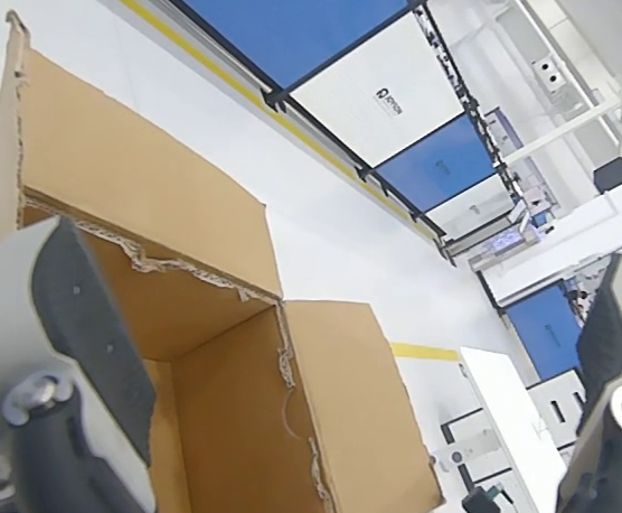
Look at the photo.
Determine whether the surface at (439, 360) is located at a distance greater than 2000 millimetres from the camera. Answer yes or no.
yes
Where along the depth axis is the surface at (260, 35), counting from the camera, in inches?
~112.0 inches
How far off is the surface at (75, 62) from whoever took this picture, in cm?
~181.5 centimetres
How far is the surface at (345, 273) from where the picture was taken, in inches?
~121.8 inches
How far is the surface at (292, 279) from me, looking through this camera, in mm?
~2495 millimetres
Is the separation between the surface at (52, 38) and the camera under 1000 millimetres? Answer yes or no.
no
